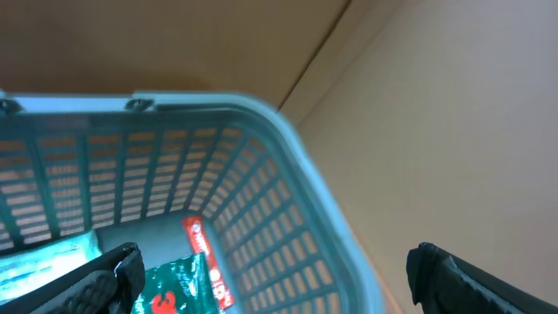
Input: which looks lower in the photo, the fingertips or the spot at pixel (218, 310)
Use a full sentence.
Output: In the photo, the spot at pixel (218, 310) appears lower than the fingertips.
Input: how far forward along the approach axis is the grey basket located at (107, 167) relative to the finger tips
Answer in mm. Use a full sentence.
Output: The gripper's remaining advance to be level with the grey basket located at (107, 167) is 201 mm.
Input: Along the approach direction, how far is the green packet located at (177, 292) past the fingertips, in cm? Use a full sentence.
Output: Along where the gripper points, the separation between its tips and the green packet located at (177, 292) is 20.2 cm.
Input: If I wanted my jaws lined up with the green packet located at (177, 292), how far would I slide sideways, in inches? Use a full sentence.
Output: Laterally, the green packet located at (177, 292) lies away from the gripper tips by 5.7 in to the left.
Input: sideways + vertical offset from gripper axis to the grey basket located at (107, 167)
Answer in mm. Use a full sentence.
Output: The alignment correction needed for the grey basket located at (107, 167) in gripper coordinates is 189 mm to the left and 73 mm down.
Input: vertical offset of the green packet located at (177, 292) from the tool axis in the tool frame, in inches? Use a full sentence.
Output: For the arm to point straight at the green packet located at (177, 292), its up/down shift in the gripper frame is 10.8 in down.
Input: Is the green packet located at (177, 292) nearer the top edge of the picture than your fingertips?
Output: No.
